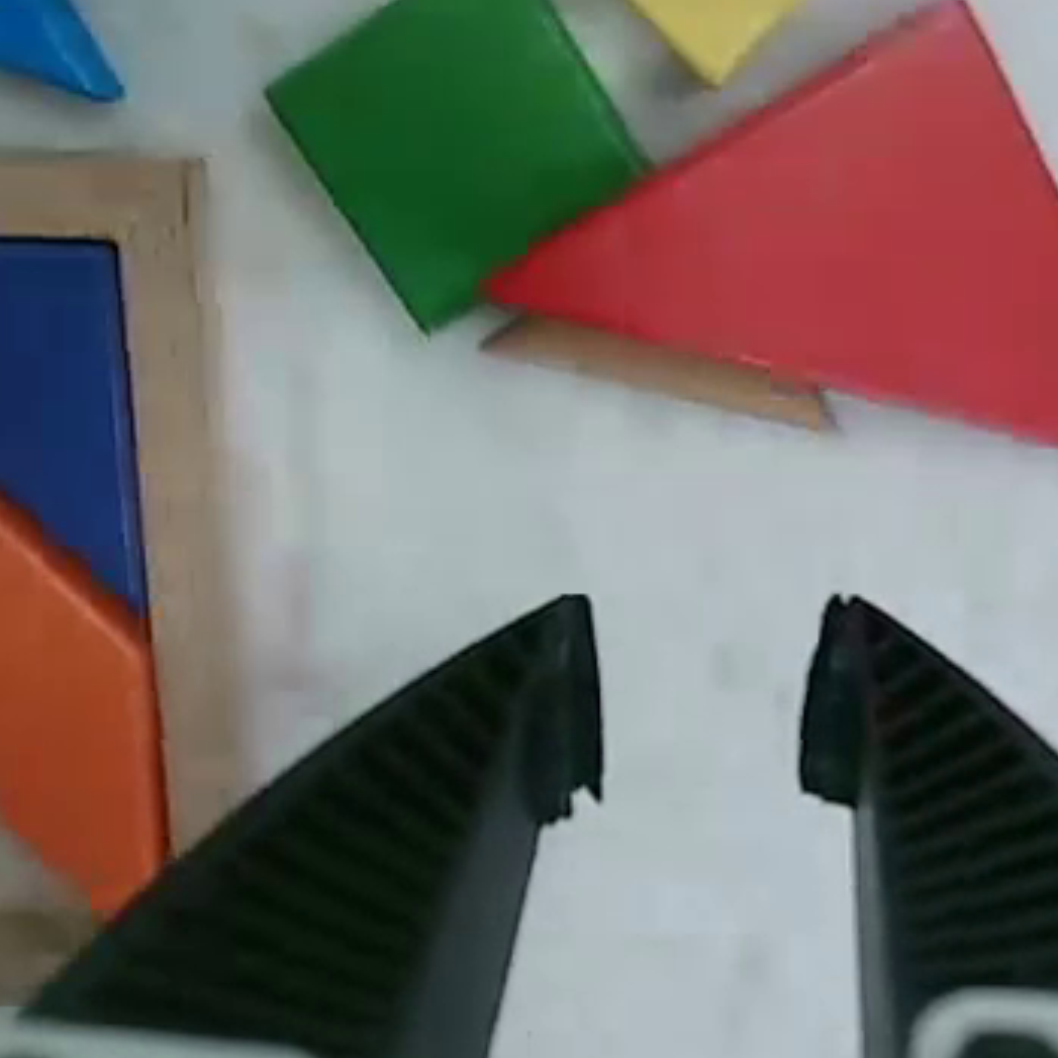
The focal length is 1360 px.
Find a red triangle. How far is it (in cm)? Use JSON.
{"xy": [871, 237], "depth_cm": 16.3}
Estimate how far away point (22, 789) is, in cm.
19.4
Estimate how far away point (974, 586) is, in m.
0.188
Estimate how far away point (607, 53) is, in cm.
16.9
